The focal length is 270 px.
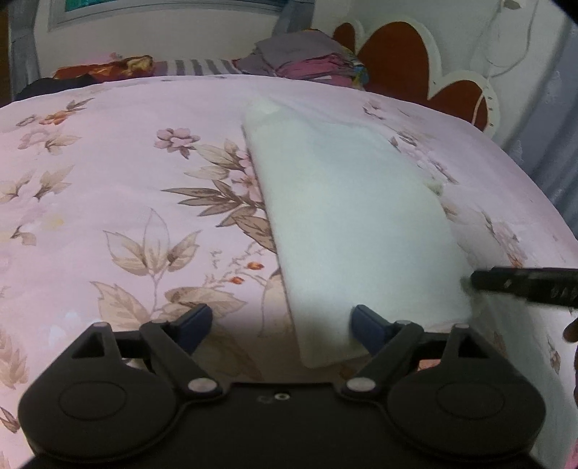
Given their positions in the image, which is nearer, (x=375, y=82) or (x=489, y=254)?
(x=489, y=254)

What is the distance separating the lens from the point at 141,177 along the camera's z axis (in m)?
0.200

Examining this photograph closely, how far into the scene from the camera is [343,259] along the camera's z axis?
0.174 m

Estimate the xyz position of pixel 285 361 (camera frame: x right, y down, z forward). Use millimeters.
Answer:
(1, 64, 139)

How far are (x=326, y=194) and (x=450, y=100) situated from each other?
3.823 feet

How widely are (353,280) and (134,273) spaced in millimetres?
137

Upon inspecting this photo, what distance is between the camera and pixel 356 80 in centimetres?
122.1

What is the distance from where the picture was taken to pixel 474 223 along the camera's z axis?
293mm

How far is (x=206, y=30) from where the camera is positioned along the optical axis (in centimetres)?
123.9

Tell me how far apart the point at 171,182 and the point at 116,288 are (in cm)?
10.2

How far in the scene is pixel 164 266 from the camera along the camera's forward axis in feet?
0.511

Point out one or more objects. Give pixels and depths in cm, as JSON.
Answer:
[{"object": "cloth", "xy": [347, 217], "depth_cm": 19.2}, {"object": "bed", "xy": [108, 180], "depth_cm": 18.8}]

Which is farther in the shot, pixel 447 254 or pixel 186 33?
pixel 186 33

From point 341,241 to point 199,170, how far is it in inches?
5.37

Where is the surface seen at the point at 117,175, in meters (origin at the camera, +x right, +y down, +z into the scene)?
(-0.145, -0.061, 0.195)

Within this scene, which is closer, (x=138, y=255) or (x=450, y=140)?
(x=138, y=255)

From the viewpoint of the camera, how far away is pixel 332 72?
3.750 ft

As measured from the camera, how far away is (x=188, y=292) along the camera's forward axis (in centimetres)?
15.0
